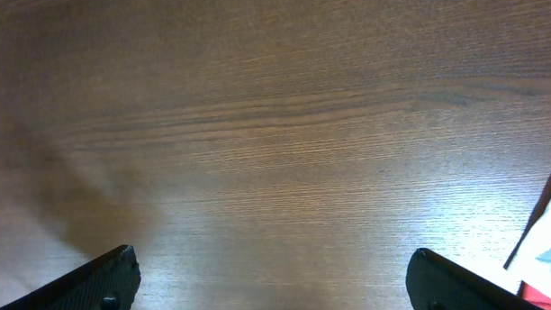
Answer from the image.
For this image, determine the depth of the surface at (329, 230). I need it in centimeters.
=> 30.9 centimeters
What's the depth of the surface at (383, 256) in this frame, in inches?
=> 11.9 inches
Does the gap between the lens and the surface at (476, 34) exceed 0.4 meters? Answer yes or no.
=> no
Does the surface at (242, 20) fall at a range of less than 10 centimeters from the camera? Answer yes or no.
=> no
